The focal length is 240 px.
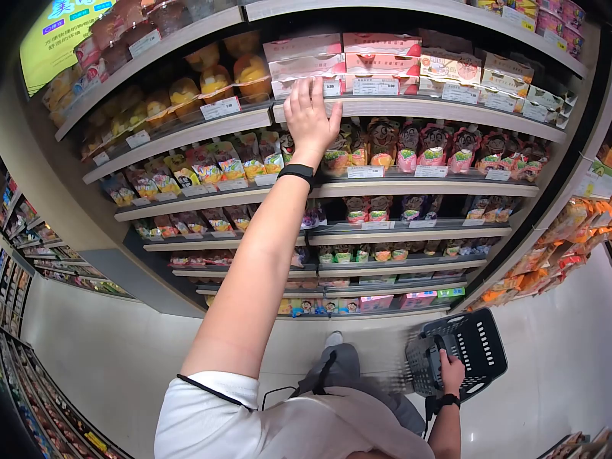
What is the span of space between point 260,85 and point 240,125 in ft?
0.314

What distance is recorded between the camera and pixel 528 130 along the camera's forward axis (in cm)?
33.9

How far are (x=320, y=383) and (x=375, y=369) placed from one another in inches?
37.87

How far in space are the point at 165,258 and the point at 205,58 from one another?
3.131 ft

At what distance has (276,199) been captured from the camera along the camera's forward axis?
35.6 centimetres

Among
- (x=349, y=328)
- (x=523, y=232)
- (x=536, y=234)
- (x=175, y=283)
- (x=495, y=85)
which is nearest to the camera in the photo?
(x=495, y=85)

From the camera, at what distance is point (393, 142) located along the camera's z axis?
53.1 centimetres

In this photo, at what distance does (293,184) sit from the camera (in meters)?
0.378

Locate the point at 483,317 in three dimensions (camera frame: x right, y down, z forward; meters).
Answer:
(0.875, 0.438, 0.865)

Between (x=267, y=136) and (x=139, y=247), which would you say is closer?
(x=267, y=136)

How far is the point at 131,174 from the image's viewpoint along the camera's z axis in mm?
622

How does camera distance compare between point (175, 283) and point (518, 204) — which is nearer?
point (518, 204)

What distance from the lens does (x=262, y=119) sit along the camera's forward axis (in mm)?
442

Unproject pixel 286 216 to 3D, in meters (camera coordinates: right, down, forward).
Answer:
(-0.029, -0.019, 0.341)

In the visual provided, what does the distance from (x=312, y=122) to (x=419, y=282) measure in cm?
96.7

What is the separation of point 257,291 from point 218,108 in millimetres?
412

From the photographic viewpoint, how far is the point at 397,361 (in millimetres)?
1187

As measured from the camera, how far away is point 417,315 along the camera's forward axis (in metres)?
1.339

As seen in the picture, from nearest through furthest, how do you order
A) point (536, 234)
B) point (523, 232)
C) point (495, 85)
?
point (495, 85) < point (536, 234) < point (523, 232)

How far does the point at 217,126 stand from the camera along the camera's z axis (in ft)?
1.492

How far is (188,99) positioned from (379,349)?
1.548m

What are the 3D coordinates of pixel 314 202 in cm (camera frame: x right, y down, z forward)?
(2.7, -8.6, 73.7)

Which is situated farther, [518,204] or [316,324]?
[316,324]
